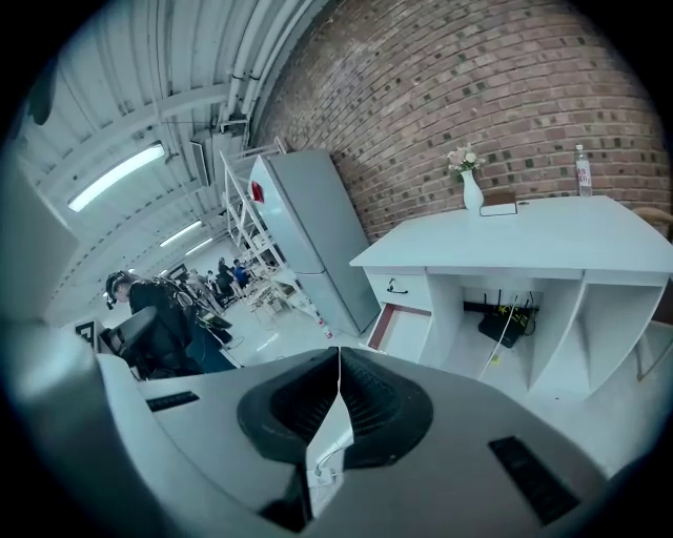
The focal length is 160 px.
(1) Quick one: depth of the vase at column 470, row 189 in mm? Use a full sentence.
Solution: From where the picture was taken, the vase at column 470, row 189 is about 616 mm away.
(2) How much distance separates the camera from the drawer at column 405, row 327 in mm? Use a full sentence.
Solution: The z-distance from the camera to the drawer at column 405, row 327 is 820 mm.
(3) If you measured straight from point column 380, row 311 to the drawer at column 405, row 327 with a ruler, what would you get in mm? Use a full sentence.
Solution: The real-world distance between point column 380, row 311 and the drawer at column 405, row 327 is approximately 610 mm.
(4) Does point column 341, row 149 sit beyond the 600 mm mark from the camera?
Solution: yes
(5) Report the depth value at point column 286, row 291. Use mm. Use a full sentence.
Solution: The depth of point column 286, row 291 is 2476 mm.
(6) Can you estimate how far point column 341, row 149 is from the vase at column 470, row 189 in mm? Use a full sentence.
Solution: The actual distance between the vase at column 470, row 189 and point column 341, row 149 is close to 951 mm.
